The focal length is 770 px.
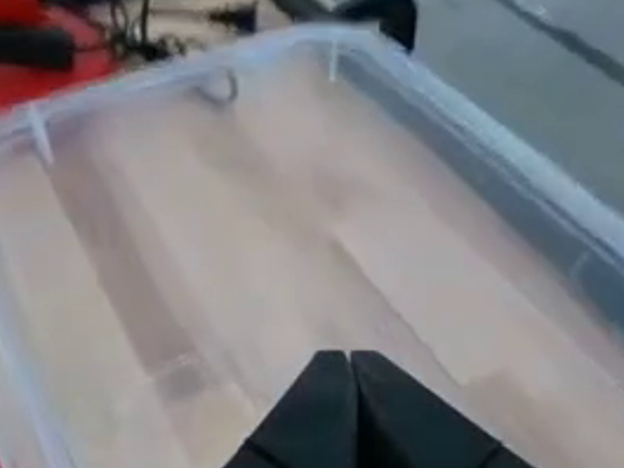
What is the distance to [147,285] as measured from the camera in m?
0.411

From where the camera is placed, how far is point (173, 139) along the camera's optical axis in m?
0.502

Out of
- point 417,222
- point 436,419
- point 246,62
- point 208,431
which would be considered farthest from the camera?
point 246,62

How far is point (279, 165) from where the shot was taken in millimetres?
486

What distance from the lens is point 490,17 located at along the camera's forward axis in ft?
7.620

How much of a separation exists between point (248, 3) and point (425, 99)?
0.191m

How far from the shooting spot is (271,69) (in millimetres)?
561

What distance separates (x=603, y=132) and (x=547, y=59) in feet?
1.090

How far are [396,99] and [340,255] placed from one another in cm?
14.8

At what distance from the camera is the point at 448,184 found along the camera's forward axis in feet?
1.572

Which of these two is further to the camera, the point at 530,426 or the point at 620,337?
the point at 620,337

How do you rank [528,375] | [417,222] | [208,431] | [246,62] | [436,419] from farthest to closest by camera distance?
[246,62], [417,222], [528,375], [208,431], [436,419]

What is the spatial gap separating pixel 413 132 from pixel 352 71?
0.251ft

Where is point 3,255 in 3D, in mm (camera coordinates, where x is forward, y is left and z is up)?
(423, 173, -12)

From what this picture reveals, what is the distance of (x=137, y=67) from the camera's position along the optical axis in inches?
21.67

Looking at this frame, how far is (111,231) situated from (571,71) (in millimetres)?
1927

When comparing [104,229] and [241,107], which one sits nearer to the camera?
[104,229]

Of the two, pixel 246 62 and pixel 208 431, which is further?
pixel 246 62

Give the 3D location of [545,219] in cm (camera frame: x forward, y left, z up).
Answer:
(44.9, -13.3, 0.8)

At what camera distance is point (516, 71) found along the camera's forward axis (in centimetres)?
212.1

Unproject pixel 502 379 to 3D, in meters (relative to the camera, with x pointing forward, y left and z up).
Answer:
(0.379, -0.093, -0.071)

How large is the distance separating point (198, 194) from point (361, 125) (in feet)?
0.408

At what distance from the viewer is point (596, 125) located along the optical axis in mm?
1959
